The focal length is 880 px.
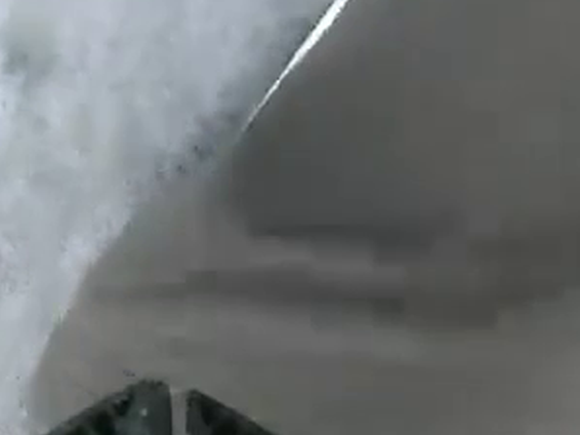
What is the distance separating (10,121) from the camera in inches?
6.67

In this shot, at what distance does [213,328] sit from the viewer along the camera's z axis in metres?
0.179

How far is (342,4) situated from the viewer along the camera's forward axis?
0.534 feet

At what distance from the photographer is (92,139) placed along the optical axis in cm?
17.1

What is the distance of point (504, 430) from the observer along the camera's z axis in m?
0.180

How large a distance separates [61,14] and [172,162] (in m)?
0.035

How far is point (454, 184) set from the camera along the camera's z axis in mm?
173

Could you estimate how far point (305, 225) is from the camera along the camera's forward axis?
0.576ft

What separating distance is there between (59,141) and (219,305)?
4.6 centimetres

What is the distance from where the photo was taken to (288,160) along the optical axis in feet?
0.570

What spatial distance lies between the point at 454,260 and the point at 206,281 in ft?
0.160

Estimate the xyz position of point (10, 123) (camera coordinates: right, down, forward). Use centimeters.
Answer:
(-5.4, -1.8, 16.9)

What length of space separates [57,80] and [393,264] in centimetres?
7.3

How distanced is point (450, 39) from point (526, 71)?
15mm

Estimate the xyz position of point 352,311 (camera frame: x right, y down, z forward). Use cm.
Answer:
(1.2, 1.9, 17.5)

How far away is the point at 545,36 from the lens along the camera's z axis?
0.162m

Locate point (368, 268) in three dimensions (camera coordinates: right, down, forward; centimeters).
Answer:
(1.5, 1.0, 17.3)

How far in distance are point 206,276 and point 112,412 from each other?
0.187 feet
